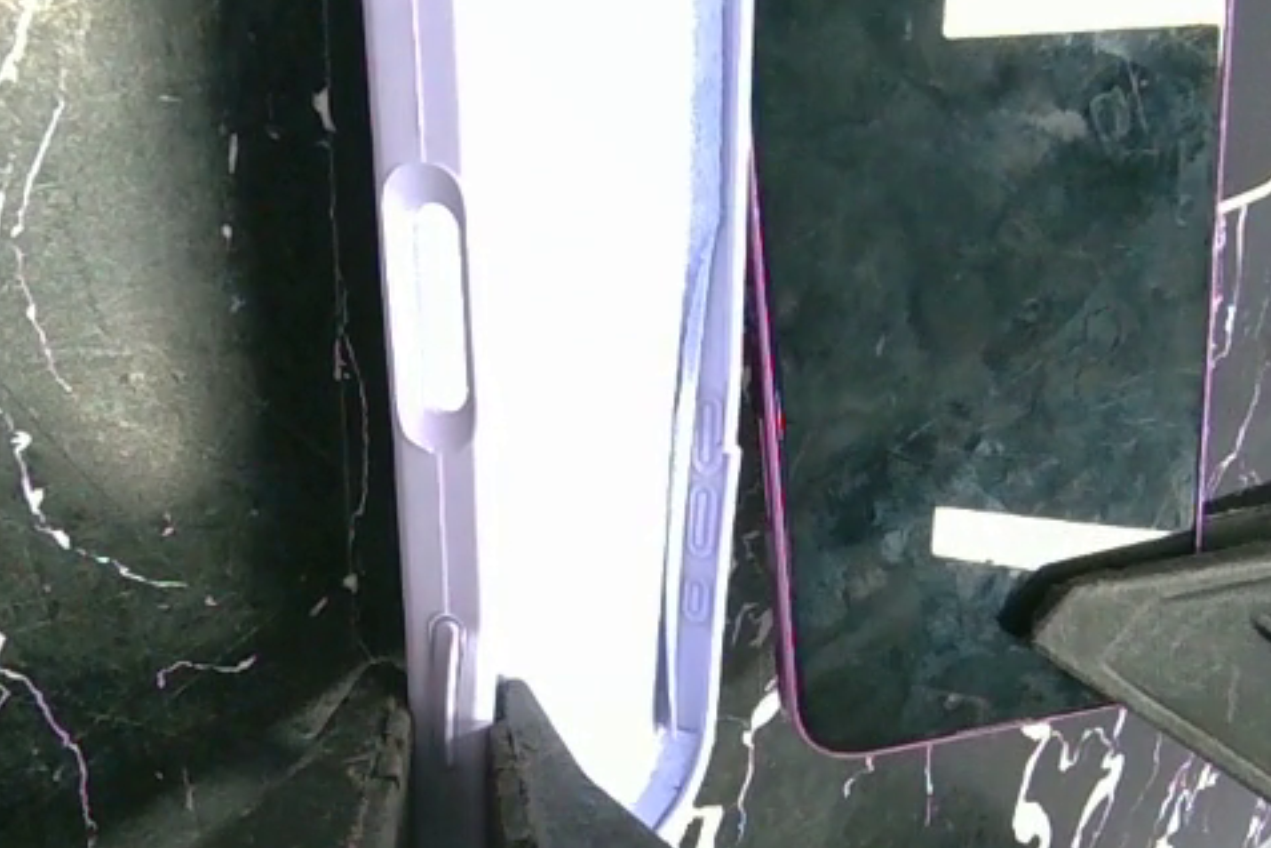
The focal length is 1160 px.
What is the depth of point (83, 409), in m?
0.12
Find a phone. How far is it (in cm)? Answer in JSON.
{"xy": [984, 38], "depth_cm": 15.9}
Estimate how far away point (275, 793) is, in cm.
10.0
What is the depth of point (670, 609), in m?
0.19
